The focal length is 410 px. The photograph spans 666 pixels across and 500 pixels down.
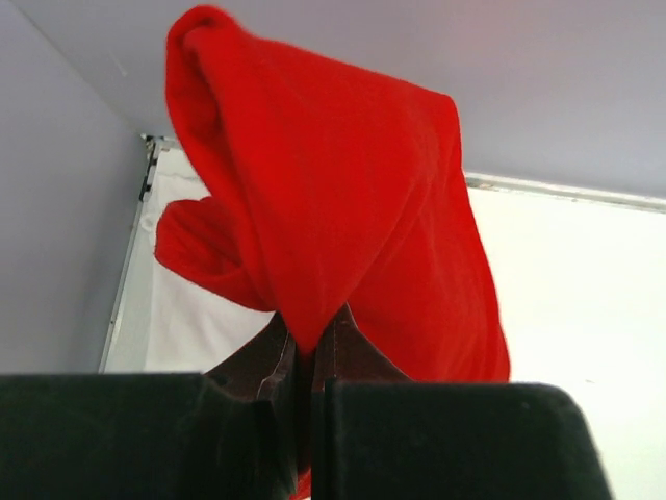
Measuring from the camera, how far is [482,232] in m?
0.405

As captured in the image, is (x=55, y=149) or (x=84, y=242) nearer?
(x=55, y=149)

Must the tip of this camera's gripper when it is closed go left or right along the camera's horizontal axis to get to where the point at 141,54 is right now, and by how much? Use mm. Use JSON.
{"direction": "left", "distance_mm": 137}

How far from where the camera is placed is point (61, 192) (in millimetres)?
328

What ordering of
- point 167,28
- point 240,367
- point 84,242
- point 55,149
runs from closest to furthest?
point 240,367
point 167,28
point 55,149
point 84,242

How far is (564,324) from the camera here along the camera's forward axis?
0.389 metres

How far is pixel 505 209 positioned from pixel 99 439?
0.429m

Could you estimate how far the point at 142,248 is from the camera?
1.316 ft

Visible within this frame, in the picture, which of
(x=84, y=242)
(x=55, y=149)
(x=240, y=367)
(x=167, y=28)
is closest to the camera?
(x=240, y=367)

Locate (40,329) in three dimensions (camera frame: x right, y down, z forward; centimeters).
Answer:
(-23.8, 6.0, 32.4)

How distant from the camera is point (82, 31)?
27.8cm

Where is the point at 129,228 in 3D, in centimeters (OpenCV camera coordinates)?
(-21.0, -2.7, 41.3)

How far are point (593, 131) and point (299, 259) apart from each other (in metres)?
0.316

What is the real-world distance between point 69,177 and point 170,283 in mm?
131

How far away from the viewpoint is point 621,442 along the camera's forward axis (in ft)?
1.213

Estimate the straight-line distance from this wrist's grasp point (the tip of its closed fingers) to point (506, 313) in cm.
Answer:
29.7

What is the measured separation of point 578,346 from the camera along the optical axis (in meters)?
0.385

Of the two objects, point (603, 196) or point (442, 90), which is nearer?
point (442, 90)

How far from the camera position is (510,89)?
27.9cm

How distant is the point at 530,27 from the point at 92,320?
1.375 ft

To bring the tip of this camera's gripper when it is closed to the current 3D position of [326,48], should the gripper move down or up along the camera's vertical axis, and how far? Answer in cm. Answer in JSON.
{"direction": "up", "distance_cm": 15.3}

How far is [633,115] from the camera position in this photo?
287mm

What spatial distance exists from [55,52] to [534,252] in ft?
1.459

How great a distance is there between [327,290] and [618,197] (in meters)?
0.433

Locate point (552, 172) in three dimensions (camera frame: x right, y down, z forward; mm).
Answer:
(211, -80, 394)

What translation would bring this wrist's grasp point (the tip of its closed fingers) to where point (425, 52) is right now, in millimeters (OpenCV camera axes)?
(63, -146, 106)

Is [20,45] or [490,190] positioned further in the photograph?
[490,190]
